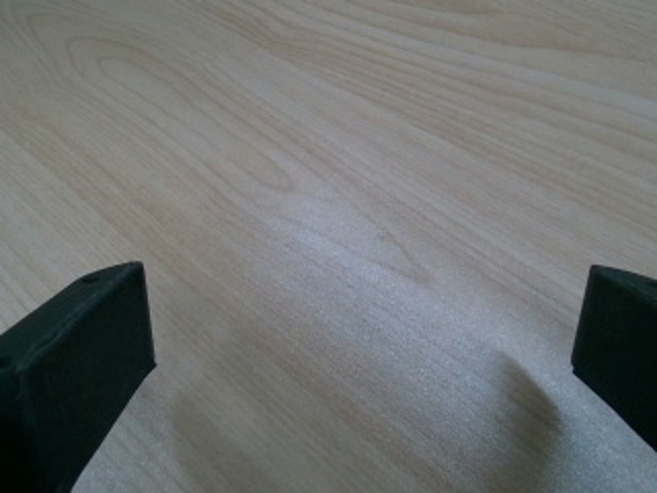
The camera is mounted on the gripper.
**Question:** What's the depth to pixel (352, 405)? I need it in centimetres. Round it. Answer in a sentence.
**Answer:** The estimated depth of pixel (352, 405) from the camera is 10 cm.

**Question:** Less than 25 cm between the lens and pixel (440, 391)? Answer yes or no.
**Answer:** Yes

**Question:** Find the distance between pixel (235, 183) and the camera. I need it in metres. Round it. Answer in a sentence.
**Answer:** From the lens, pixel (235, 183) is about 0.14 m away.

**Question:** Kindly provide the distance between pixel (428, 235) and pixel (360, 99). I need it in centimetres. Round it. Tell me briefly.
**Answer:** Straight-line distance, pixel (428, 235) to pixel (360, 99): 6 cm.

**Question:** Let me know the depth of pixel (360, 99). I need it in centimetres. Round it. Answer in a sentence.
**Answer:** The camera sees pixel (360, 99) at a depth of 16 cm.

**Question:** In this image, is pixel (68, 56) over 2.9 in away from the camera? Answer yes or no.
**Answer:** Yes

